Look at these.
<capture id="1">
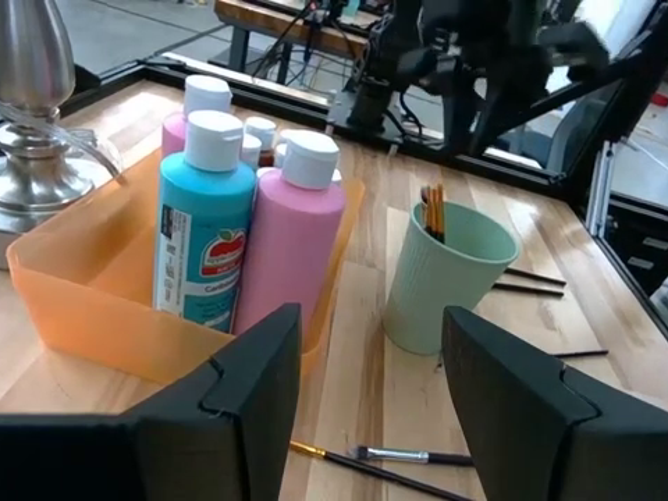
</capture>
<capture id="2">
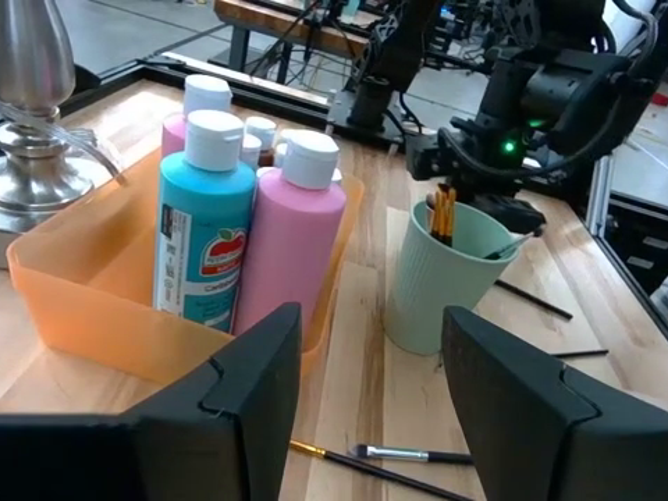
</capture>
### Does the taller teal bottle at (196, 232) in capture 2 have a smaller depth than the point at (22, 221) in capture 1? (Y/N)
Y.

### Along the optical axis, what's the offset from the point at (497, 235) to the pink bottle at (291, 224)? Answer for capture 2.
-10.4 centimeters.

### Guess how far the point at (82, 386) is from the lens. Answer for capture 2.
27.1 centimeters.

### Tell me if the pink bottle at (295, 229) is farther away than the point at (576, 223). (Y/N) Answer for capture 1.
N.

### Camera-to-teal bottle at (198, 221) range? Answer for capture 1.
22.6 centimeters.

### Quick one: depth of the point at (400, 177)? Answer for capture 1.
66.0 centimeters.

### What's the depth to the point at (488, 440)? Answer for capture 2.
8.2 centimeters.

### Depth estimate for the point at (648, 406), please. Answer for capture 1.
6.2 centimeters.

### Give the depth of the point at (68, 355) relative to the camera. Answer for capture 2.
28.6 centimeters.

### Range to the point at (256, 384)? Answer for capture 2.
6.8 centimeters.

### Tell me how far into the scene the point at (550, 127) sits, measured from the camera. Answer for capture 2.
36.7 centimeters.

